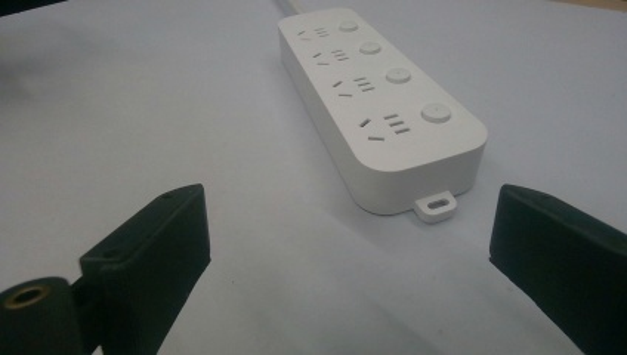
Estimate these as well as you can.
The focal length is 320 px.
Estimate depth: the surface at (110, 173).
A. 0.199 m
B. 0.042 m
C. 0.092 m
A
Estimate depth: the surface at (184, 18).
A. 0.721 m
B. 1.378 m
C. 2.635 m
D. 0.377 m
D
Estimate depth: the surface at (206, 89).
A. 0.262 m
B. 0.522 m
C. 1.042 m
A
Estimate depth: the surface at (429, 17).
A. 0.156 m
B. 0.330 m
B
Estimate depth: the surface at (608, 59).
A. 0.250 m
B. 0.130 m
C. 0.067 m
A
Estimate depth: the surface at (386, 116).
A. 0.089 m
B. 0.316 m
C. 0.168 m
C
